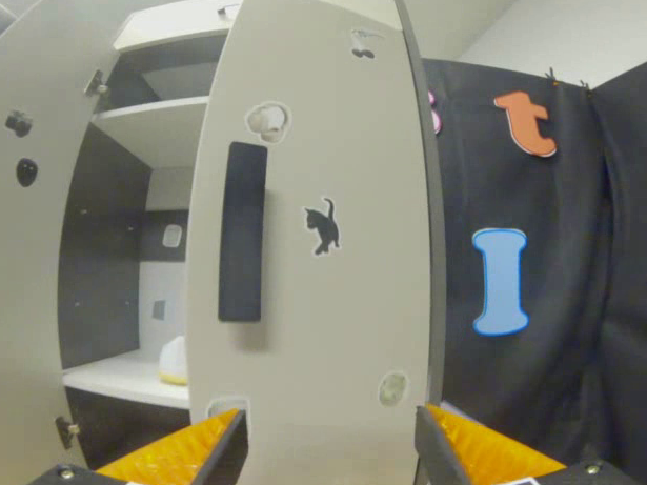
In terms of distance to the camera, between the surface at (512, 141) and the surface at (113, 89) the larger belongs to the surface at (512, 141).
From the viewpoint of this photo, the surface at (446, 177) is 84.6cm away.
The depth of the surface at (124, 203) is 57.6cm.
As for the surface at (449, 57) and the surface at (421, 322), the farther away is the surface at (449, 57).
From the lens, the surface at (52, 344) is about 33.1cm away.
